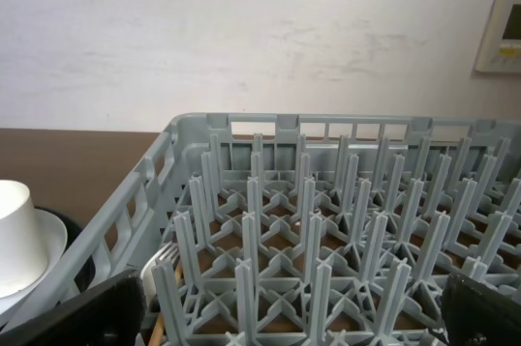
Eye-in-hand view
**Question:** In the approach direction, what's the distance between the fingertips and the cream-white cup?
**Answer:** 5.0 inches

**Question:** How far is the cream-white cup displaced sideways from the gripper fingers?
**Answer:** left by 8.7 inches

